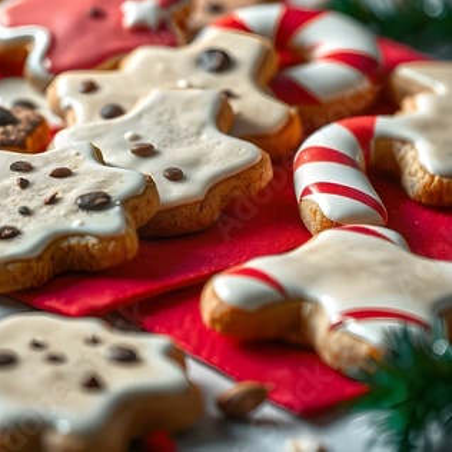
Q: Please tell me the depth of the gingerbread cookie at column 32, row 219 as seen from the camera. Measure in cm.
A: 49.7
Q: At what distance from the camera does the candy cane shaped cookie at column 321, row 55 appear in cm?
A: 62.1
